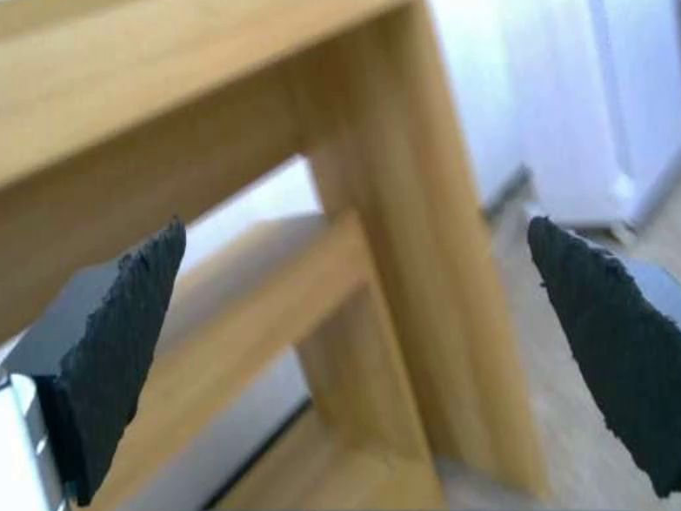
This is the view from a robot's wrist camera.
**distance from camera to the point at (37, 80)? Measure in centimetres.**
~31.9 cm

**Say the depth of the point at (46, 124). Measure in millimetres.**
~323 mm

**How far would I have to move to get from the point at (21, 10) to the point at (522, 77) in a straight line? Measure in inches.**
~49.3 in

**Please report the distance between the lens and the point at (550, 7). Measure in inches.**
~44.4 in

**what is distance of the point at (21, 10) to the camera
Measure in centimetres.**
~31.2 cm

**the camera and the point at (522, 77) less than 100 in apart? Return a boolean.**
true

